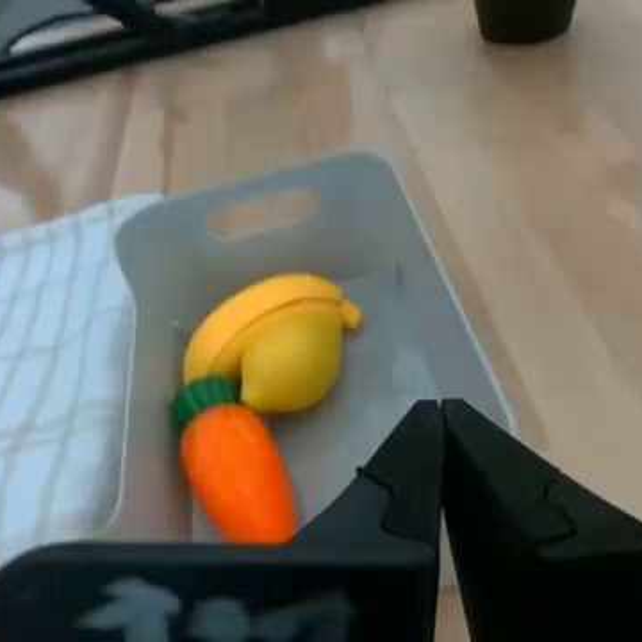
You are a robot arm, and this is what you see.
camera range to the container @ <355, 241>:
32.9 centimeters
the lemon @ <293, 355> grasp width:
4.5 centimeters
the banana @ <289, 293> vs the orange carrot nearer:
The orange carrot
